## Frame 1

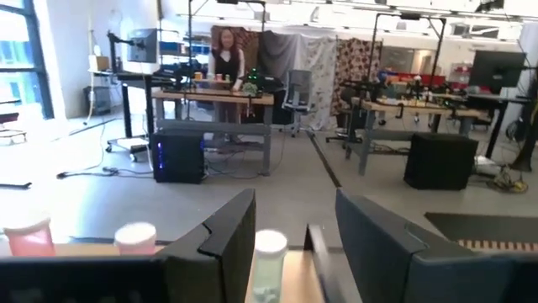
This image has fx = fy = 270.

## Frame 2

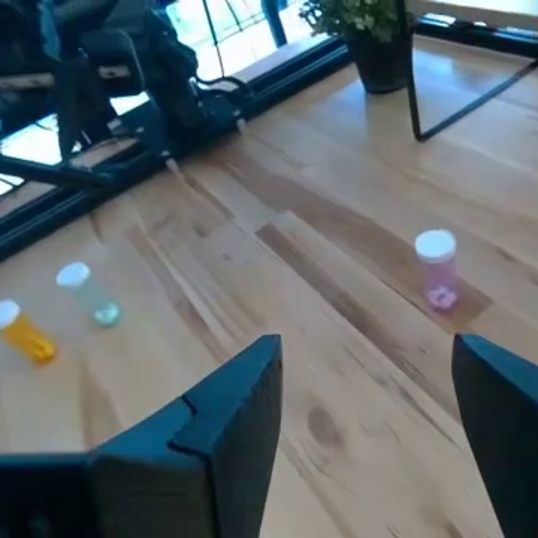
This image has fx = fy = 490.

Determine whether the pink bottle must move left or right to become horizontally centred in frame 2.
Left
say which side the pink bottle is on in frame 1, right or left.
Left
